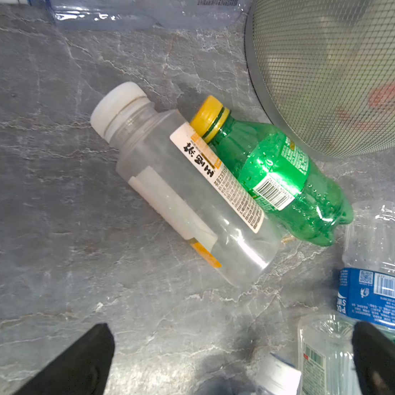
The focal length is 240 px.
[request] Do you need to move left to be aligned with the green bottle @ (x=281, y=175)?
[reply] No.
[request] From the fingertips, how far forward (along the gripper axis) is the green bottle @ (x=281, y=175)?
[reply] 11.3cm.
